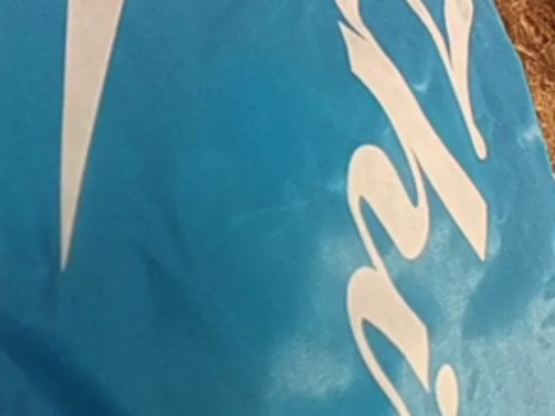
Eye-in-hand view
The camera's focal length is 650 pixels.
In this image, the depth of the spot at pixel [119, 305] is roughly 9 centimetres.
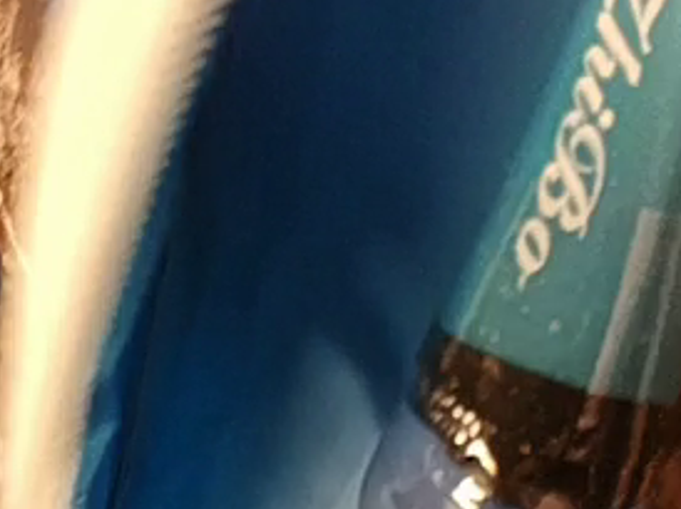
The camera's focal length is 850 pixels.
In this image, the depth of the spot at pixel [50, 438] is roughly 8 centimetres.
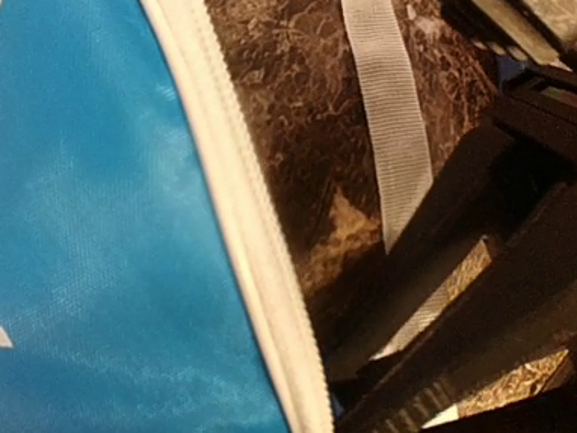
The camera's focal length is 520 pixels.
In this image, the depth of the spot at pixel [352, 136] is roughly 16 centimetres.
